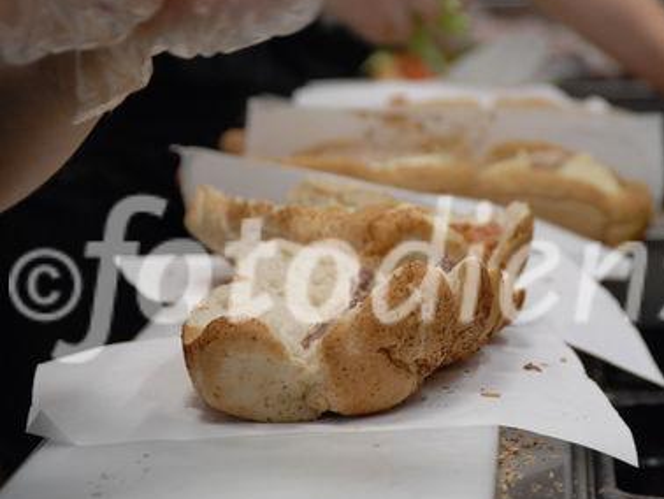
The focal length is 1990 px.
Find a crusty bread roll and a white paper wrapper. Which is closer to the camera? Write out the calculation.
Crusty bread roll: pixel (506, 181), depth ≈ 149.3 cm
White paper wrapper: pixel (445, 396), depth ≈ 118.0 cm
Compare the depths: 118.0 < 149.3
Closer: white paper wrapper
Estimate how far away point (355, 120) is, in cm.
162.9
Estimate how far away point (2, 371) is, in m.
1.453
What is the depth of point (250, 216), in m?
1.340
